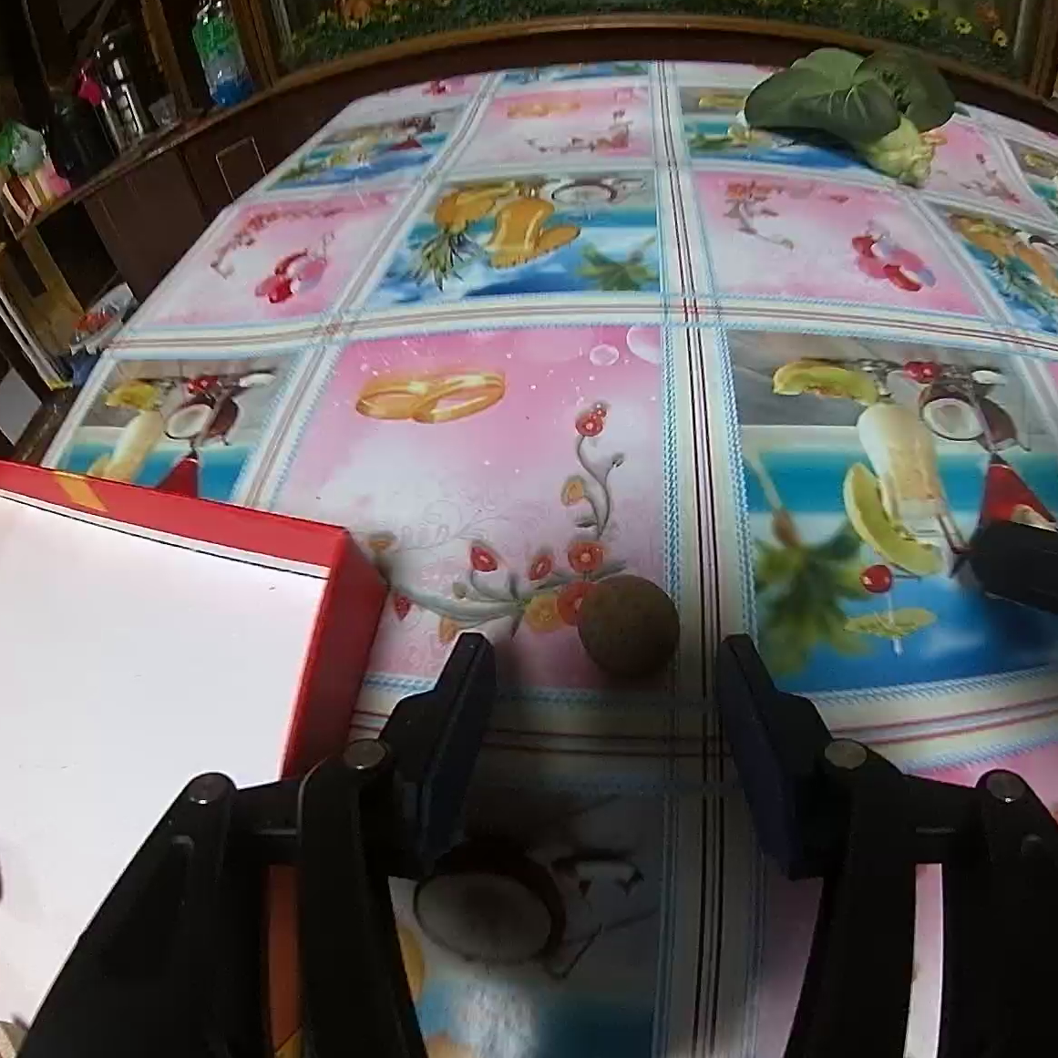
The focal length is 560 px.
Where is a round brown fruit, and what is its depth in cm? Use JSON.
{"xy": [628, 623], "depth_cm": 11.4}
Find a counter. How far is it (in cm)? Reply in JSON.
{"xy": [840, 268], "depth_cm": 21.3}
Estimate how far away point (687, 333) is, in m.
0.189
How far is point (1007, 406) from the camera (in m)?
0.166
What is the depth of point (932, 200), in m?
0.264
